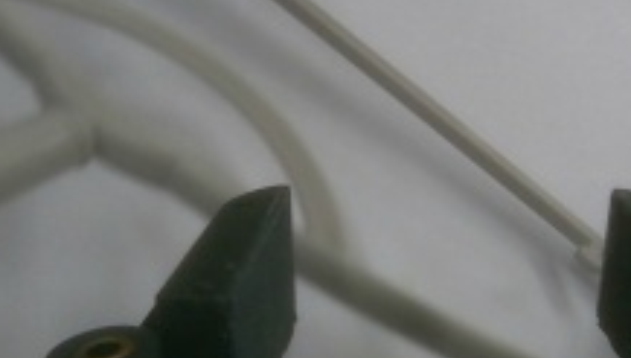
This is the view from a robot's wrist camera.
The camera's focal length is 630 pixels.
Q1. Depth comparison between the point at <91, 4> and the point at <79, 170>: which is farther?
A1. The point at <91, 4>.

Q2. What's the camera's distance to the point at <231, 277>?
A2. 2.9 inches.

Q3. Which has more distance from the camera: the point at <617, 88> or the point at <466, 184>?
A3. The point at <617, 88>.

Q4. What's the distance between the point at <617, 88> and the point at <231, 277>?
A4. 9.8 inches.

